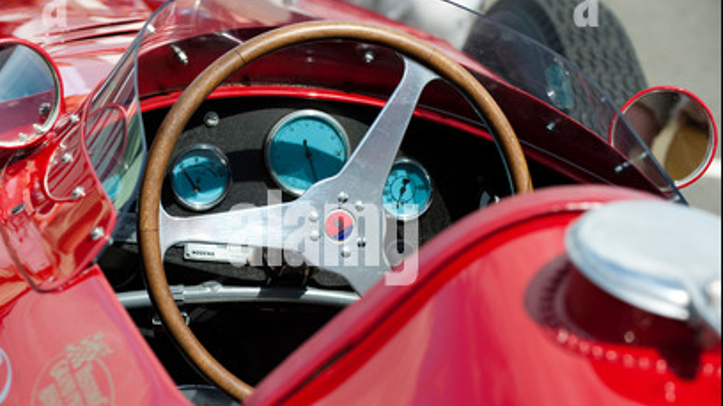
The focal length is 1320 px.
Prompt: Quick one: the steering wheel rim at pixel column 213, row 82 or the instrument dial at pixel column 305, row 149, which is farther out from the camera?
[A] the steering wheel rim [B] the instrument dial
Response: B

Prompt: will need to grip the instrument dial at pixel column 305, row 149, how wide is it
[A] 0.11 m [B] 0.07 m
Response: A

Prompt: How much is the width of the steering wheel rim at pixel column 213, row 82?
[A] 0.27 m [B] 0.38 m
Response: B

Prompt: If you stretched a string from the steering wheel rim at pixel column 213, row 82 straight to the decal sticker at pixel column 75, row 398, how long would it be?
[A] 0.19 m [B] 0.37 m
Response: B

